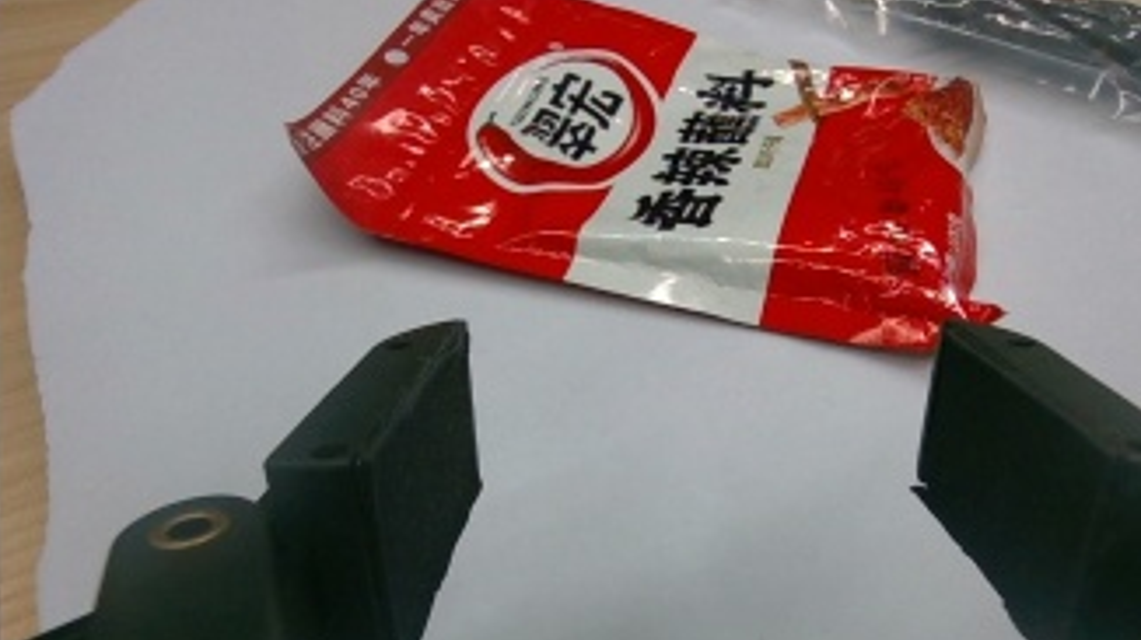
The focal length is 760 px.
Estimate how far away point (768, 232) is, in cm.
22.2
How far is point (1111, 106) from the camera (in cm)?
29.0
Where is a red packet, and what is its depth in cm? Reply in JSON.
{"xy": [645, 159], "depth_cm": 26.0}
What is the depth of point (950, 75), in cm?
31.1
